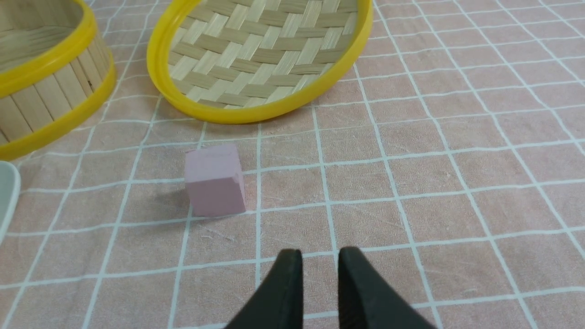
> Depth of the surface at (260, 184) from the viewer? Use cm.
around 30 cm
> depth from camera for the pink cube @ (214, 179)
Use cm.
around 26 cm
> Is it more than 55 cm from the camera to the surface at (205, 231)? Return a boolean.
false
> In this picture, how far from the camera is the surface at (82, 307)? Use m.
around 0.24 m
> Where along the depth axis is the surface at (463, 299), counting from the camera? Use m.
around 0.23 m
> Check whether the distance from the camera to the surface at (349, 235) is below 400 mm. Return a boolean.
true
